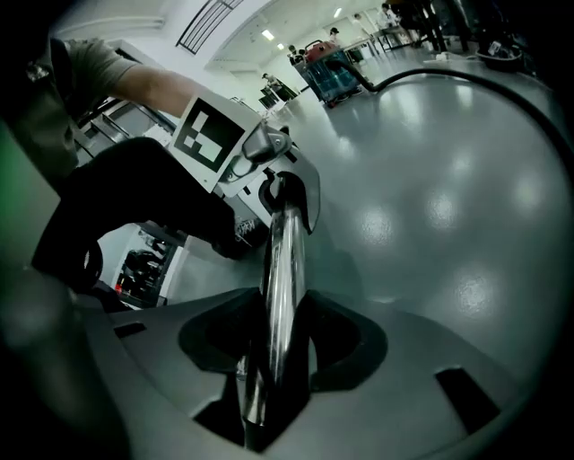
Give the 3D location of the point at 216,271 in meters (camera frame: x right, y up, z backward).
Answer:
(-0.349, -0.247, -0.648)

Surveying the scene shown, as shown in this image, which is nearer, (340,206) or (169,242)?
(340,206)

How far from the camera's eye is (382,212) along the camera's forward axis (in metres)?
0.266

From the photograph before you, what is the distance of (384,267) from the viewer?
0.213 m

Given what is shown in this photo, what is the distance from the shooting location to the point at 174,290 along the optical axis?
1.084 meters

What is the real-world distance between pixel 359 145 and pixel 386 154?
0.420 ft

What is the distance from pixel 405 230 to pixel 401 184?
123 millimetres

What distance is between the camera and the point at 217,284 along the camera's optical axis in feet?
1.914

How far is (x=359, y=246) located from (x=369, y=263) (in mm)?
44

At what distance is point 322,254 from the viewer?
320 millimetres

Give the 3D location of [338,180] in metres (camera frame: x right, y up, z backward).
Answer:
(0.179, 0.144, -0.410)

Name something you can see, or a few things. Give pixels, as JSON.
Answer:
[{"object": "tube", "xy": [279, 269]}]

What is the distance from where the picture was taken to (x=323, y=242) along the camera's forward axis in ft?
1.103

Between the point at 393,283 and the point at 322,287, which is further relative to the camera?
the point at 322,287

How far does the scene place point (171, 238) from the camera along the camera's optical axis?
1553 mm

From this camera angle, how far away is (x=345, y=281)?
25.2 centimetres

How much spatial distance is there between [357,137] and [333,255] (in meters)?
0.485

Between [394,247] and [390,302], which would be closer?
[390,302]
